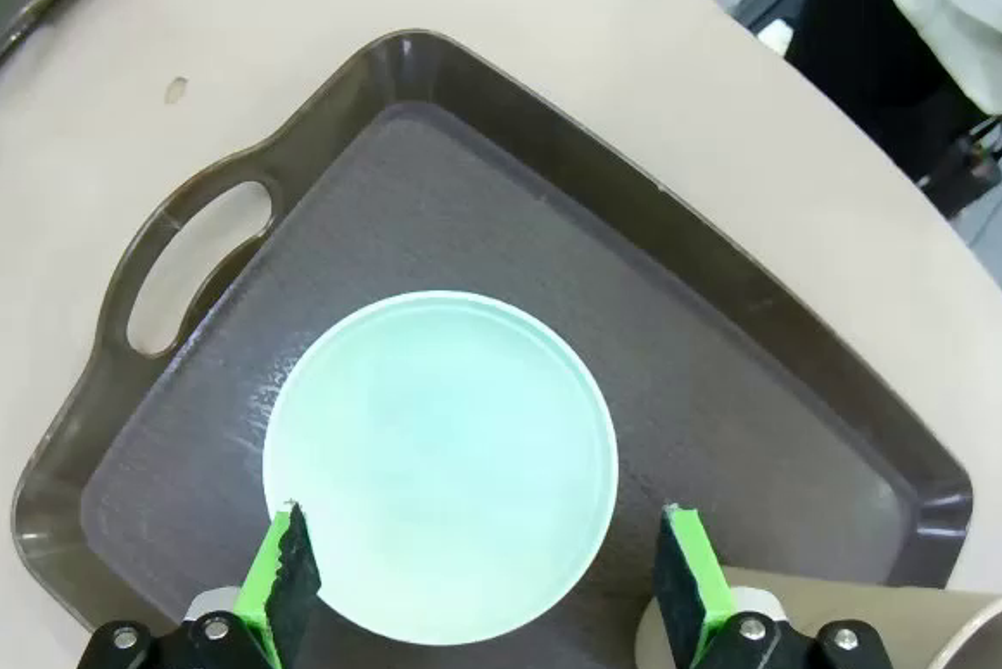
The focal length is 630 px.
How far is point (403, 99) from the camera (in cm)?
26.7
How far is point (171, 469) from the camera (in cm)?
23.0
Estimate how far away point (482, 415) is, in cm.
20.0
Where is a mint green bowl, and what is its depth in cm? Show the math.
Location: (443, 462)
Opposite edges: (350, 314), (538, 616)
Size in the image = √((538 − 350)² + (616 − 314)²) = 356 px
Physical size ≈ 11.3 cm
Depth = focal length × physical size ÷ size in the image = 630 × 11.3 ÷ 356 = 20.0 cm
